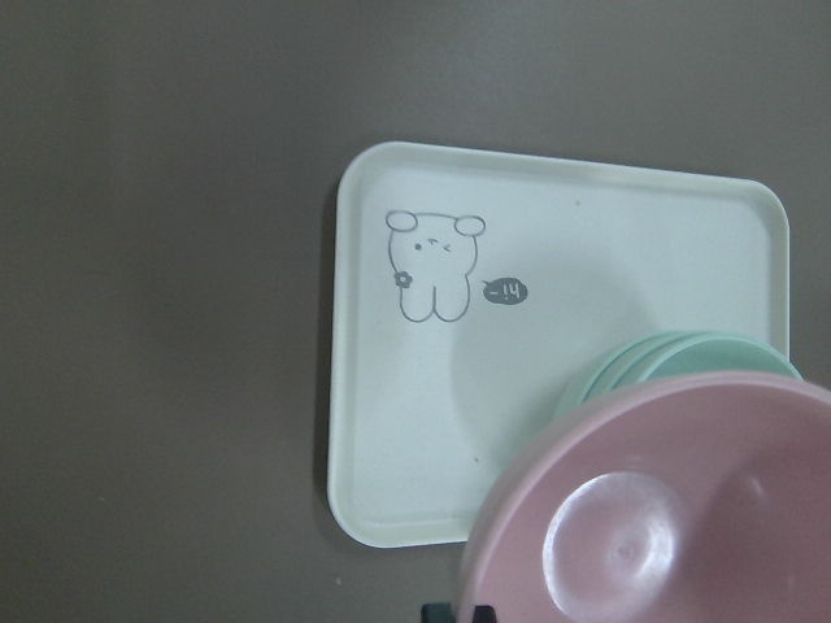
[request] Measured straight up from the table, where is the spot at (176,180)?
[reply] Around 0mm
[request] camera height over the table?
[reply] Around 327mm
